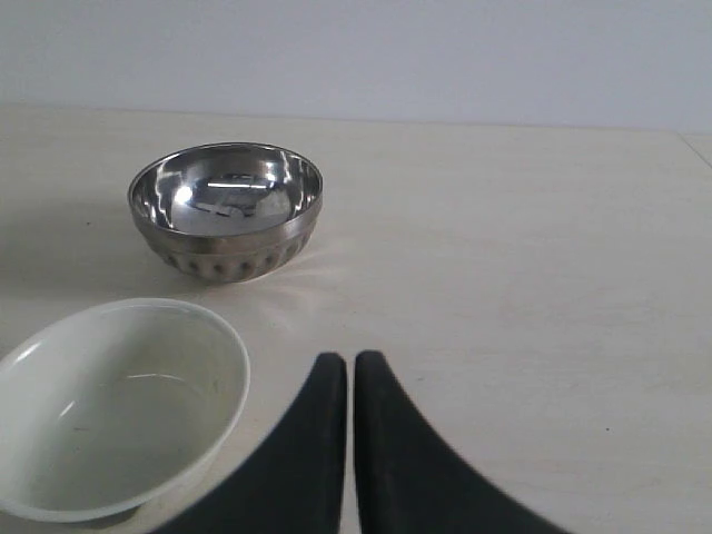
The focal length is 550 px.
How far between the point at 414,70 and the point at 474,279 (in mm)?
310

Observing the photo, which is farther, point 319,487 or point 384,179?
point 384,179

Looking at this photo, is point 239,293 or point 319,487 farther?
point 239,293

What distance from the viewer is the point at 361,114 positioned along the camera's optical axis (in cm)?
66.7

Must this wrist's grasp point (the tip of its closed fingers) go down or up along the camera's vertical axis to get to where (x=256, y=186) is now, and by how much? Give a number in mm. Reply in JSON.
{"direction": "up", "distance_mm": 79}

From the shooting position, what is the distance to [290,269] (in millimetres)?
425

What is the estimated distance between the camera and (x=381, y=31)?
23.85 inches

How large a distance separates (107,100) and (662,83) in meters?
0.651

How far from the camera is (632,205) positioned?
52.3 cm

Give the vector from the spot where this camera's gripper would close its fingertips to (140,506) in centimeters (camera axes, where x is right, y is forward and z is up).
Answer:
(-9.2, 11.9, -8.1)

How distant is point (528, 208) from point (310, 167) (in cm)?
22.0

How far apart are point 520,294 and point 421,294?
0.242 ft

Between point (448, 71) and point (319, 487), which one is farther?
point (448, 71)

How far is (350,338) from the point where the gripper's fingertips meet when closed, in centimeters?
24.7

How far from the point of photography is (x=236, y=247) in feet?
1.140

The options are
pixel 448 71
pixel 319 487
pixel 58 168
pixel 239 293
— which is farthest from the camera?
pixel 448 71

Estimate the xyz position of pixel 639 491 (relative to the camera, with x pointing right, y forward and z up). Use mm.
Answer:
(146, 284, -126)

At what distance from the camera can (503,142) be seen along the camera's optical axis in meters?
0.631

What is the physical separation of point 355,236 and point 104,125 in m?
0.361

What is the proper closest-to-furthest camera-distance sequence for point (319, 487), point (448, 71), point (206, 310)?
point (319, 487) → point (206, 310) → point (448, 71)

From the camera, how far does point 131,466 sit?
0.280 metres

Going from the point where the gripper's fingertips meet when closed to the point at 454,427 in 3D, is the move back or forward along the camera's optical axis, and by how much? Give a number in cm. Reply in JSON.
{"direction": "forward", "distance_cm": 19.1}

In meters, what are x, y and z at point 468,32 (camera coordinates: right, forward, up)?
(0.125, 0.603, 0.232)

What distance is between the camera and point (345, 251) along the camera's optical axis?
0.446 m

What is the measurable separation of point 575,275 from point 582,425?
14.5 cm

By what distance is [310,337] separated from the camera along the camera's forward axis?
0.365 metres

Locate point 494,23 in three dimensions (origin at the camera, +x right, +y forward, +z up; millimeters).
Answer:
(151, 596, 239)
